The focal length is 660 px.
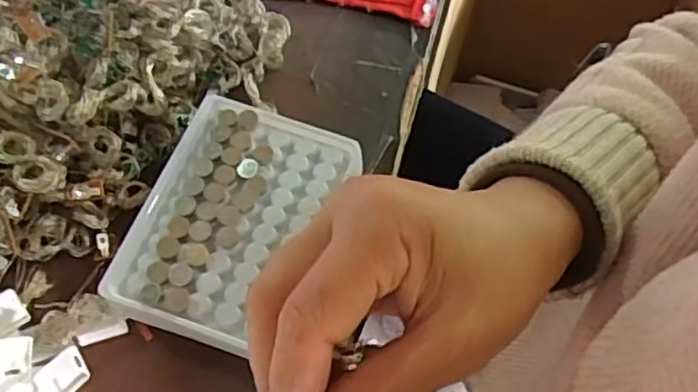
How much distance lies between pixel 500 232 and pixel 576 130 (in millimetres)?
82

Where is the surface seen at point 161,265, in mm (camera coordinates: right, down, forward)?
(-94, 35, 330)

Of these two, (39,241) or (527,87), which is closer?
(39,241)

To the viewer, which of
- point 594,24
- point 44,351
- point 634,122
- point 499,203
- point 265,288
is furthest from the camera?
point 594,24

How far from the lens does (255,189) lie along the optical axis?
0.35 meters

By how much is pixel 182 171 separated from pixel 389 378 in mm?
203

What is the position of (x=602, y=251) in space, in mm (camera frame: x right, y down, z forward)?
(100, 22, 261)

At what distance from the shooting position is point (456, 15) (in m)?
1.11

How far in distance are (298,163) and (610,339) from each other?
7.62 inches

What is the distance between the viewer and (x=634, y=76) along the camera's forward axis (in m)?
0.31

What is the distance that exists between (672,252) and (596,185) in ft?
0.12

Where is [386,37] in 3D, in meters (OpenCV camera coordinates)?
(0.025, -0.108, 0.448)

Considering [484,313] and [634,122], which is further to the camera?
[634,122]

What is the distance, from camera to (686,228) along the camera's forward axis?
24.1 centimetres

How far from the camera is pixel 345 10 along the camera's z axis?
1.506 feet

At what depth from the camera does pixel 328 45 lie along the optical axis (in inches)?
17.54

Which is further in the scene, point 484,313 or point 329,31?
point 329,31

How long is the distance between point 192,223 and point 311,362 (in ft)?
0.54

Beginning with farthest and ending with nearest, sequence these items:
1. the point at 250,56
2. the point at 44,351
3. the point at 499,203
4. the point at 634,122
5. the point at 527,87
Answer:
1. the point at 527,87
2. the point at 250,56
3. the point at 44,351
4. the point at 634,122
5. the point at 499,203

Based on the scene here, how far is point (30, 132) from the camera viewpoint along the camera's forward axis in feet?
1.19

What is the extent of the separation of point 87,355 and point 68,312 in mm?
25

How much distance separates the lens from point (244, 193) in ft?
1.15

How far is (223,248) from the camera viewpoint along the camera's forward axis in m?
0.34
